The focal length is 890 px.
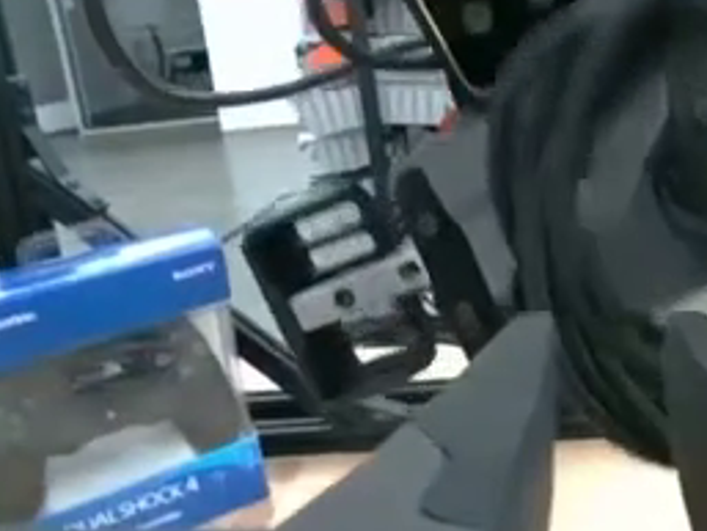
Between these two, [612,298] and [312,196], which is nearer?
[612,298]

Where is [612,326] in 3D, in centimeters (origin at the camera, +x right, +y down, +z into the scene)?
(4.2, 1.0, 14.0)

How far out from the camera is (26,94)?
2.164ft

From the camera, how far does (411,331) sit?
9.96 inches

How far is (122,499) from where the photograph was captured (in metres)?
0.592

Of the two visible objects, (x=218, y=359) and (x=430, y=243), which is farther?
(x=218, y=359)

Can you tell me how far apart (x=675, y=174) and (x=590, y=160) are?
23 mm

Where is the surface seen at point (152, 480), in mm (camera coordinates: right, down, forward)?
(-121, 133, 599)

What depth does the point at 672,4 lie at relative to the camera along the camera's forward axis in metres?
0.126

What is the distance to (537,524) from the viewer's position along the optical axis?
0.283 feet

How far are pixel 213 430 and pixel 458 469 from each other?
56.5cm

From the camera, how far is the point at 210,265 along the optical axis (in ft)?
1.903

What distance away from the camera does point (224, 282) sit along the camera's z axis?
0.586 meters

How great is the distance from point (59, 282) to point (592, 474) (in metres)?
0.347

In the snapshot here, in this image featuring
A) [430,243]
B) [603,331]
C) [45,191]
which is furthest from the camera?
[45,191]

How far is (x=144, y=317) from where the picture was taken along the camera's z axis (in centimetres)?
57.1

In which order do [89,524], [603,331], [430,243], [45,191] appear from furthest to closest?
[45,191]
[89,524]
[430,243]
[603,331]

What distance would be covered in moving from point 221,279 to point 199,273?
0.048ft

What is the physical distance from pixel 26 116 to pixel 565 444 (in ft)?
1.434

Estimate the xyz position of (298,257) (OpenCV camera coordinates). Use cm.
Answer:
(-1.4, -0.3, 25.4)

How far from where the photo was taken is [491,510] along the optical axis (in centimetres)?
6.1

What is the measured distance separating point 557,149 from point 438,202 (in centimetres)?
7.5

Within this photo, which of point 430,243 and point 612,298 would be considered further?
point 430,243
